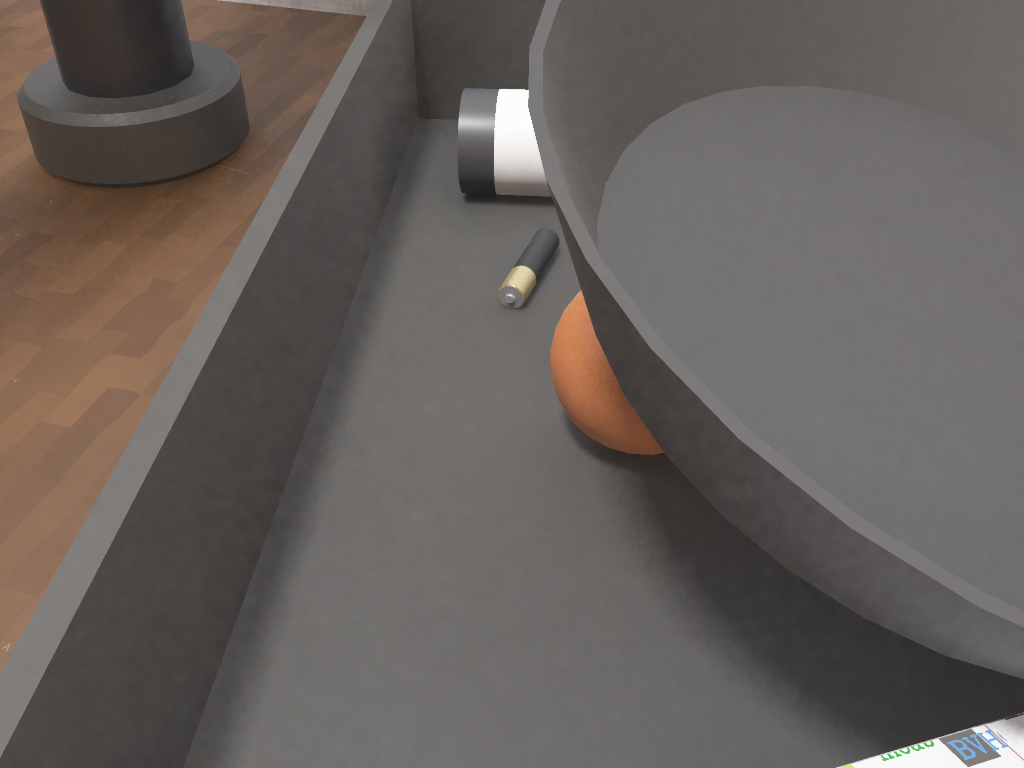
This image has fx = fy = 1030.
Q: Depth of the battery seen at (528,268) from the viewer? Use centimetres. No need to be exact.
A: Roughly 39 centimeters.
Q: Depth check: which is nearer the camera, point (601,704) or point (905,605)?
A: Point (905,605).
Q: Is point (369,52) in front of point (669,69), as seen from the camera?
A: No.
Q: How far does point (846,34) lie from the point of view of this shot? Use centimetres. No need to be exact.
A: Roughly 31 centimeters.
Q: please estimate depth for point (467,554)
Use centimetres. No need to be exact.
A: Roughly 29 centimeters.
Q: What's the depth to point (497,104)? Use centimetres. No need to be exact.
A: Roughly 42 centimeters.
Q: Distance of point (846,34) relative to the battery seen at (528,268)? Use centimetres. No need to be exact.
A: Roughly 14 centimeters.
